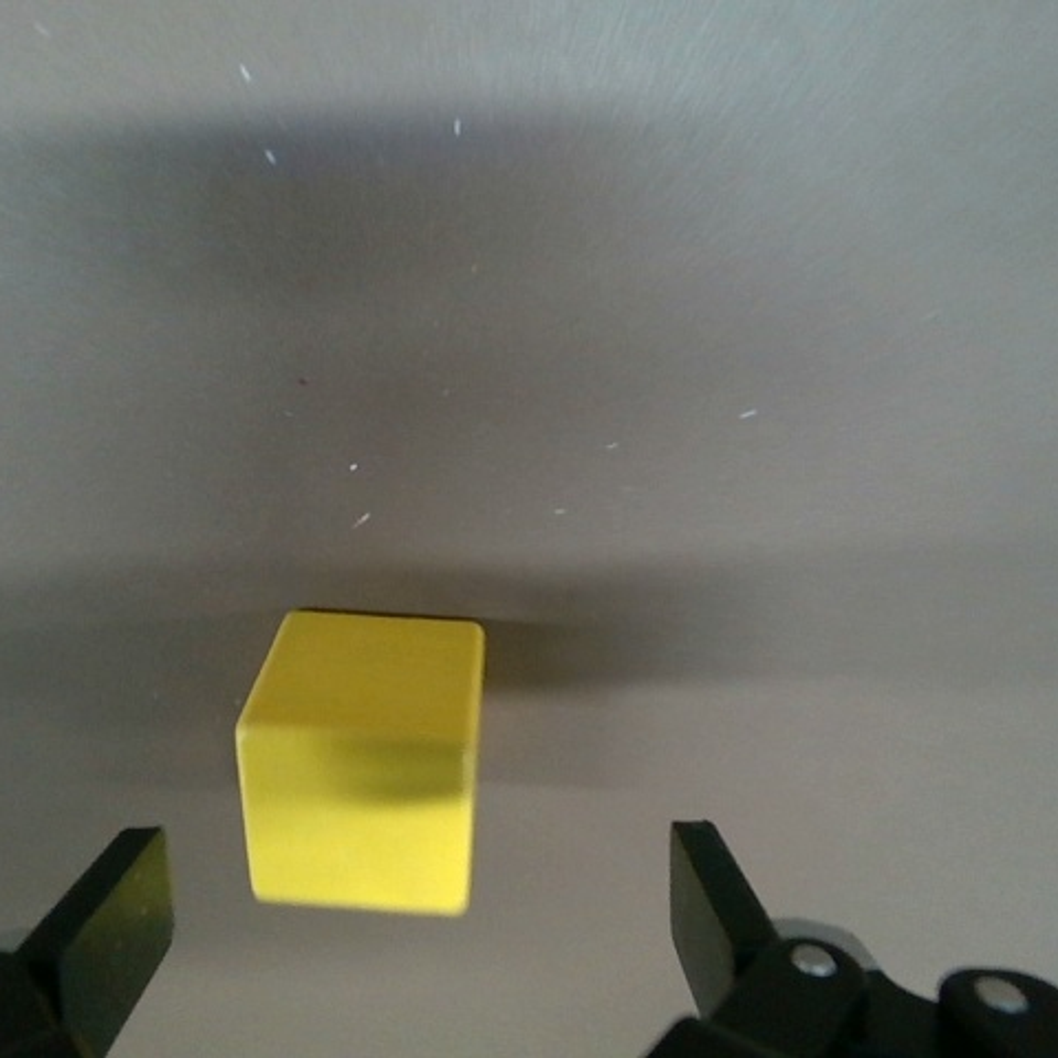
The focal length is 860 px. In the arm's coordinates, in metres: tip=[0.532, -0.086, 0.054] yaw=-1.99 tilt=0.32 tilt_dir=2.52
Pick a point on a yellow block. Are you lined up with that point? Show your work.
Yellow block: pixel (355, 728)
Where the gripper would land: (432, 769)
Offset right in the picture: about -0.017 m
Offset up in the picture: about 0.008 m
Picture right, in the arm's axes = (cos(yaw), sin(yaw)) = (cos(-1.99), sin(-1.99)) = (-0.407, -0.913)
Picture up, in the arm's axes = (-sin(yaw), cos(yaw)) = (0.913, -0.407)
Move = offset right * picture right + offset up * picture up = -0.017 * (-0.407, -0.913) + 0.008 * (0.913, -0.407) = (0.014, 0.012) m
Target = tip + move = (0.532, -0.086) + (0.014, 0.012) = (0.546, -0.074) m
Length of the move = sqrt(0.014^2 + 0.012^2) = 0.018 m
Lined up (within 0.02 m)? 0.018 < 0.02, so yes
